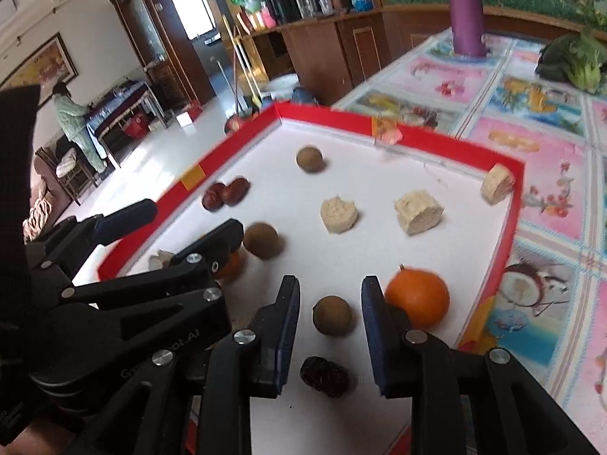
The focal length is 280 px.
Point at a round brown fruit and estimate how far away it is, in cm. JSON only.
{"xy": [261, 239], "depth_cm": 17.7}
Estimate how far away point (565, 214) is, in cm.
15.7
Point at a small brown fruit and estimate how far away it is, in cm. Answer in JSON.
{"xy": [309, 157], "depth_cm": 22.9}
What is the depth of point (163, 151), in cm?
250.6
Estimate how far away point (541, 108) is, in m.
0.247
